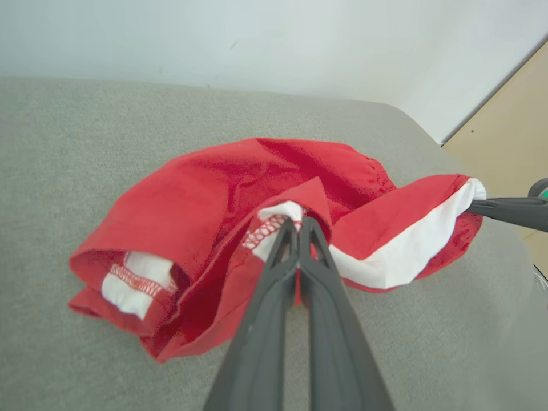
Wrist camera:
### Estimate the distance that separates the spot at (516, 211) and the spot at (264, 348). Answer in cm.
26.1 centimetres.

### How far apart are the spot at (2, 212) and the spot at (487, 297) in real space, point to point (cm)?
50.0 centimetres.

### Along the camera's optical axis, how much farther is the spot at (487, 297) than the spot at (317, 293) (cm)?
28.1 centimetres.

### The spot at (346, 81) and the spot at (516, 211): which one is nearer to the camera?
The spot at (516, 211).

